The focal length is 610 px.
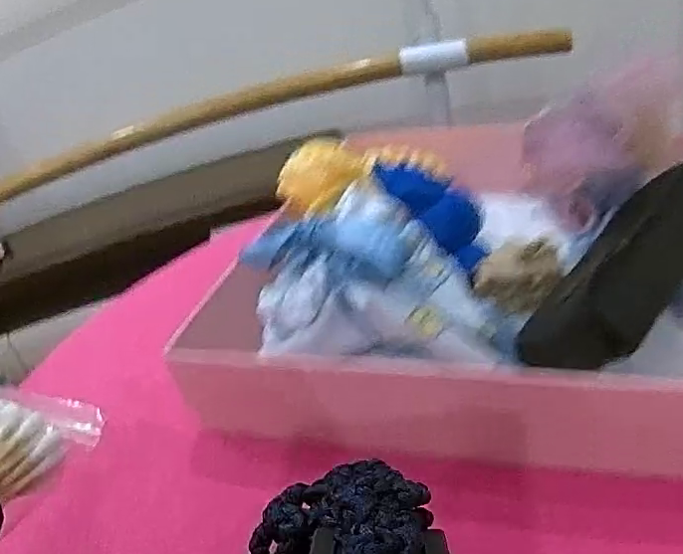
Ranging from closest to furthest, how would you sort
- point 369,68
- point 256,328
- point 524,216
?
point 256,328
point 524,216
point 369,68

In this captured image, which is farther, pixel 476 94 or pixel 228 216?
pixel 476 94

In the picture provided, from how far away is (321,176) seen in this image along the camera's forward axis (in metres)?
0.340

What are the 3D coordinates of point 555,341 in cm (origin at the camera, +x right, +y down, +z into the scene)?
(7.6, 2.2, 21.0)

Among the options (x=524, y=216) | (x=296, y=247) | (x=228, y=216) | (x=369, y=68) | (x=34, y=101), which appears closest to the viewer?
(x=296, y=247)

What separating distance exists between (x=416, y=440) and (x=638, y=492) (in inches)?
3.34

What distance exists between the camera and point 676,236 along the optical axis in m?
0.226

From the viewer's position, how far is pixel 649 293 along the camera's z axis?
208 millimetres

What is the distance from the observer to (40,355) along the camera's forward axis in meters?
1.381

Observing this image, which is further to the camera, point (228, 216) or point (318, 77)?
point (228, 216)

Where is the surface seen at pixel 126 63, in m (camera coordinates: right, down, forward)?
(-0.521, -0.542, 1.385)

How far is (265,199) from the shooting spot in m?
1.255

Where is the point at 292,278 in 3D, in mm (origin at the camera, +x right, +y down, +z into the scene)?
(-21, 1, 259)

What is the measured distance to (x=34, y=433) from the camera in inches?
7.54

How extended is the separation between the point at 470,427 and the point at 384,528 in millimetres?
113

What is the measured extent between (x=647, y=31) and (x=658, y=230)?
1.504m

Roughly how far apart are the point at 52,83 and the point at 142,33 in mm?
267

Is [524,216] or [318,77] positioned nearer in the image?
[524,216]

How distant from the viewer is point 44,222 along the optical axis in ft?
5.051

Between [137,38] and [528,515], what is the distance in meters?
1.457

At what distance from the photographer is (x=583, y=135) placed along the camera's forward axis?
0.855ft

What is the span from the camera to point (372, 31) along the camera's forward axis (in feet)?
4.577

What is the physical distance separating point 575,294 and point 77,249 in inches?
51.00
